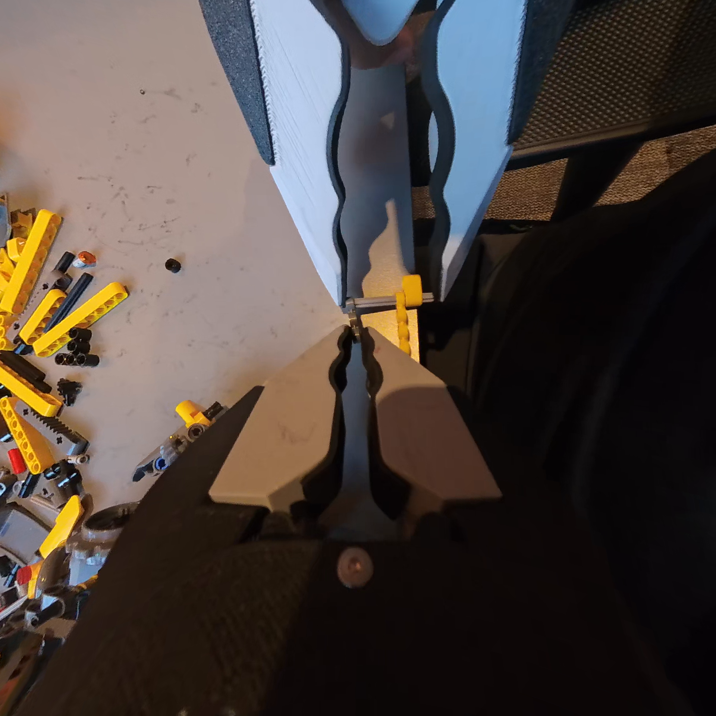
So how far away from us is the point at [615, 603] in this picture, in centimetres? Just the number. 4.9
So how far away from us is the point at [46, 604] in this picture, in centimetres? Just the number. 13.1
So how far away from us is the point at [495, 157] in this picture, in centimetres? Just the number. 10.1
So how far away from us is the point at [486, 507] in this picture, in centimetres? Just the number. 6.3
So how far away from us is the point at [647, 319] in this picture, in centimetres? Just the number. 11.1
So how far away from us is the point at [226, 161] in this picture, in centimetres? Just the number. 18.1
